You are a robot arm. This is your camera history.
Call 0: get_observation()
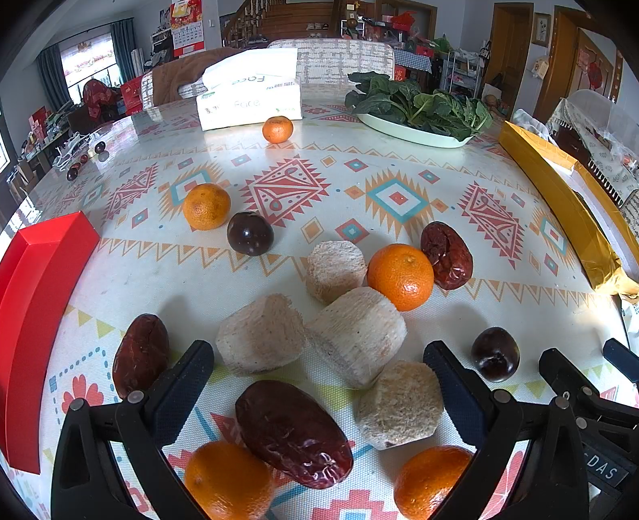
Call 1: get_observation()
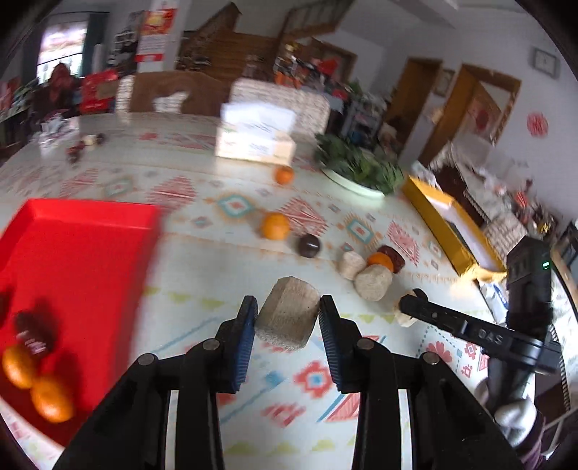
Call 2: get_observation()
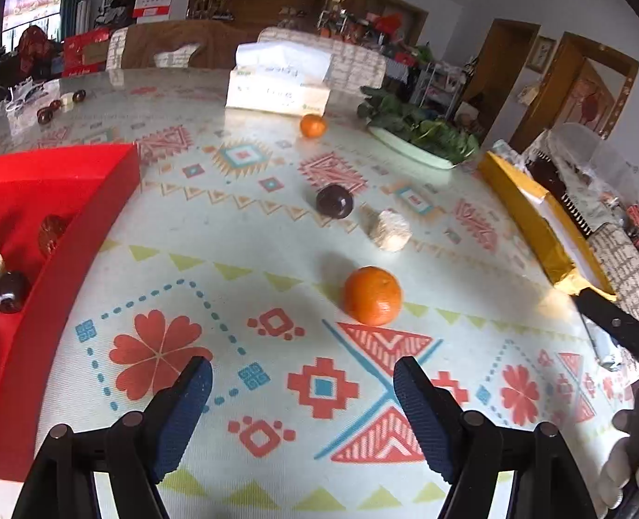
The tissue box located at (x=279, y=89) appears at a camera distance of 33.3 cm.
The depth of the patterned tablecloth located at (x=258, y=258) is 17.9 cm.
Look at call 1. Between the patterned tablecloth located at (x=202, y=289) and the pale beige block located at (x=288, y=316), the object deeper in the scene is the patterned tablecloth.
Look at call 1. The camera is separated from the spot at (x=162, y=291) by 17.1 cm.
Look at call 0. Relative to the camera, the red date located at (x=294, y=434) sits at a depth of 6.6 cm.
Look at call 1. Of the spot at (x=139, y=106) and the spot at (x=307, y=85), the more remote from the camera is the spot at (x=307, y=85).
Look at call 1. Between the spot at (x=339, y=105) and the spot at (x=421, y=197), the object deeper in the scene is the spot at (x=339, y=105).
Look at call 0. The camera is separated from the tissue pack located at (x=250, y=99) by 25.7 cm.
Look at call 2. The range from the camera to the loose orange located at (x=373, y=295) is 15.1 cm.
